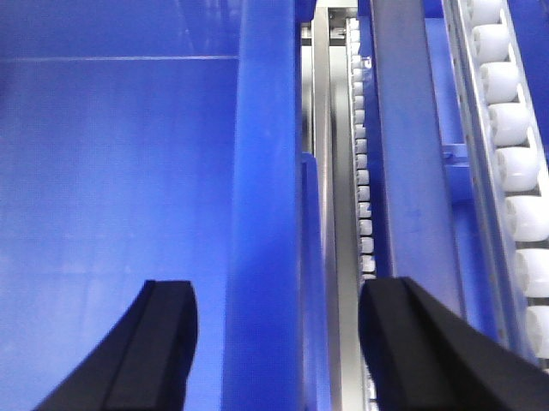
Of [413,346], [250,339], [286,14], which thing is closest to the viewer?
[413,346]

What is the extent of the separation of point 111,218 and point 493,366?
24.9 centimetres

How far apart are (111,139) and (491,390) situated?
0.28m

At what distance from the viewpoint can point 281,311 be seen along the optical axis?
0.14m

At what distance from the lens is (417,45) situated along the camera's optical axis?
272 mm

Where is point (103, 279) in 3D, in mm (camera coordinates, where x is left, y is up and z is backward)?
(105, -55, -265)

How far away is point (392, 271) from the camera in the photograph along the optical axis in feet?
0.71

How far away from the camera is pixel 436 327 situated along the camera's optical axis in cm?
8.8

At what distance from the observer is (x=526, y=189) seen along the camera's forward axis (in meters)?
0.27

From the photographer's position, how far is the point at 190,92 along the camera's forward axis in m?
0.30

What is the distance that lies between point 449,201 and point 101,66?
0.25m

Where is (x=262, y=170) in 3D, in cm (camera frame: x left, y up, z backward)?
(0.4, 0.8, -16.4)

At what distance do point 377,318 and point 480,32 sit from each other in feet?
0.94

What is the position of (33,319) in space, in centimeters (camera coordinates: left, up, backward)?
(14.5, -7.8, -25.9)

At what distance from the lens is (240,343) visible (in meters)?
0.14

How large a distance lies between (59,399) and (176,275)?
194 mm

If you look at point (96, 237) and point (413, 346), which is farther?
point (96, 237)

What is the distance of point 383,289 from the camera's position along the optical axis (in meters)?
0.10

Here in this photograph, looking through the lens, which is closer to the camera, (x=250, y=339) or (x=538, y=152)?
(x=250, y=339)

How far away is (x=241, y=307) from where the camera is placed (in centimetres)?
14.3

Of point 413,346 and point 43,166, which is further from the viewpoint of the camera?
point 43,166

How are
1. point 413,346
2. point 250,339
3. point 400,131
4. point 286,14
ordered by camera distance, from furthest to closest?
point 400,131
point 286,14
point 250,339
point 413,346

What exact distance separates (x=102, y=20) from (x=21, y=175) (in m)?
0.12
